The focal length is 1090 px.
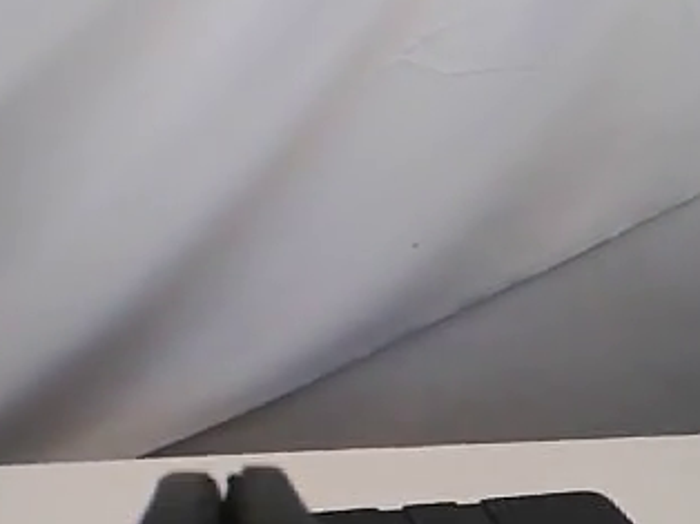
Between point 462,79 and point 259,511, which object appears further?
point 462,79

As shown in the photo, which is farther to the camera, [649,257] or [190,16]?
[649,257]

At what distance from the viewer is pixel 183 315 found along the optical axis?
92.0 cm

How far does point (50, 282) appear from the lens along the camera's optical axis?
0.895m

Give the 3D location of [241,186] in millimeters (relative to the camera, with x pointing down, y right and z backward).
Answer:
(-63, -89, -902)

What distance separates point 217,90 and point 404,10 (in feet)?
0.529

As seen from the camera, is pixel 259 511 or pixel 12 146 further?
pixel 12 146

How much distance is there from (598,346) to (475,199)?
0.565ft

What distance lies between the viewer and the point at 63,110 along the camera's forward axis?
2.840 ft

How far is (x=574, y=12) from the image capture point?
0.914m

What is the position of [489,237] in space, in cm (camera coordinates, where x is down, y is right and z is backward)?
(-2.0, 11.5, -94.5)

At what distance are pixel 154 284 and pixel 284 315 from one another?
11.3cm

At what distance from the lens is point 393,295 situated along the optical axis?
3.095 ft

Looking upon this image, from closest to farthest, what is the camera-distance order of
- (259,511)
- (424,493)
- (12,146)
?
1. (259,511)
2. (424,493)
3. (12,146)

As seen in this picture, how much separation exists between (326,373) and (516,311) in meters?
0.170

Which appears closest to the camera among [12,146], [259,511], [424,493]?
[259,511]

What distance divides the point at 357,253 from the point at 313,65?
0.159m

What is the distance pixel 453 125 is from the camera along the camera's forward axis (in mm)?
920

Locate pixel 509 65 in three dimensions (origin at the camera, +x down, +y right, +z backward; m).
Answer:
(-0.158, 0.126, -0.916)

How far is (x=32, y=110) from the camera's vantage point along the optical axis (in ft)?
2.826

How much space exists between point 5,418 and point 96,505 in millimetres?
316

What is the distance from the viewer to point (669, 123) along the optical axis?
0.946 meters

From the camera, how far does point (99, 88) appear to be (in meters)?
0.867
